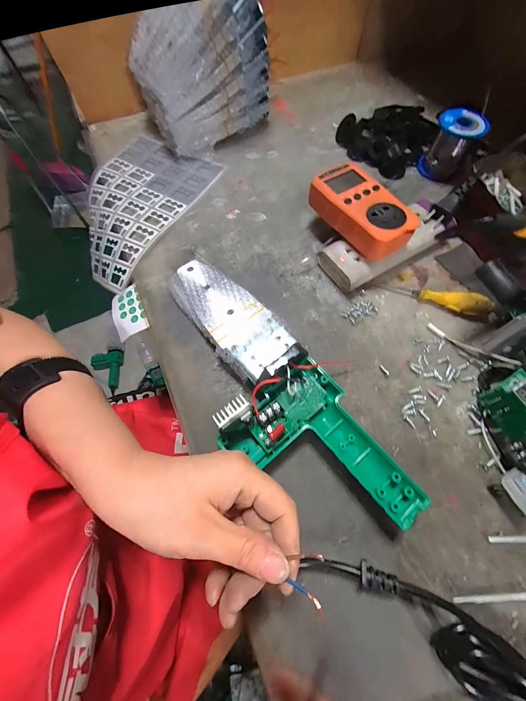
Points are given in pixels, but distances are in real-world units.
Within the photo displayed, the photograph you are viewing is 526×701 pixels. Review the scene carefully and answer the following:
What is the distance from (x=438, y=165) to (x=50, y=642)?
2.120 ft

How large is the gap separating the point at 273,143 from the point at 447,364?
0.424 metres

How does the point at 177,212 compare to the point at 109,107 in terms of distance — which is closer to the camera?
the point at 177,212

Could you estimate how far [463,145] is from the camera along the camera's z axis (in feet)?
1.209

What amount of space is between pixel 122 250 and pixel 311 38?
2.127ft

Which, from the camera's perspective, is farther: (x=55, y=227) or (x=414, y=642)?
(x=55, y=227)

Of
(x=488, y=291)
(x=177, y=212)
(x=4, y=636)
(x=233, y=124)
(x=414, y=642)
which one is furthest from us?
(x=233, y=124)

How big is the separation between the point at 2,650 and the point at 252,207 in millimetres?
457

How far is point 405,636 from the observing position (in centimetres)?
20.0

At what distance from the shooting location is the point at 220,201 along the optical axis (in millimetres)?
381

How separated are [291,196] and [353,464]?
1.201ft

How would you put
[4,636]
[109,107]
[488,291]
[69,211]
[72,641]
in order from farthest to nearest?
[69,211], [109,107], [488,291], [72,641], [4,636]

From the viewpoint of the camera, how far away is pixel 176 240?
0.348 meters

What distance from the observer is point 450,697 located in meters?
0.186

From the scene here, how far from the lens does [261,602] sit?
8.05 inches

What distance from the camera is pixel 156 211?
0.367 meters

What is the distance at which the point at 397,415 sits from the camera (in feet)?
0.870

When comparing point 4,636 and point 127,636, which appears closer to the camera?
point 4,636

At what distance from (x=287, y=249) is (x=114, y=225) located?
24.0 cm

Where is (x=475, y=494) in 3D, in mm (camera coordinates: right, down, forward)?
(193, 131, 237)

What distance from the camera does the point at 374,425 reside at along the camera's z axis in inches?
10.37

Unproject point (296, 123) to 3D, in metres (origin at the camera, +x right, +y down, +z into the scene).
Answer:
(0.057, -0.386, 0.444)

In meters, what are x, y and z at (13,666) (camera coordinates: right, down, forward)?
(-0.136, 0.172, 0.142)
